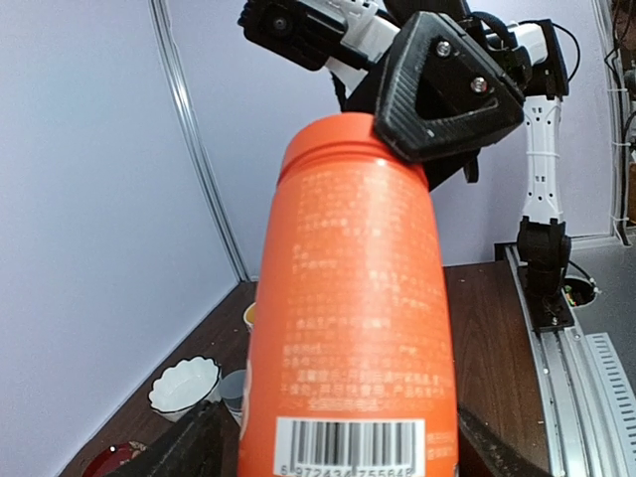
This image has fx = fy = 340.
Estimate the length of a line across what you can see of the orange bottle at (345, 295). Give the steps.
True size ≈ 4.7 cm
Edge pixels: (257, 295), (445, 295)
Size in pixels = 445 − 257 = 188 px
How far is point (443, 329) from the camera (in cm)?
7.3
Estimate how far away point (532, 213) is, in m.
0.45
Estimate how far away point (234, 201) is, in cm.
91.1
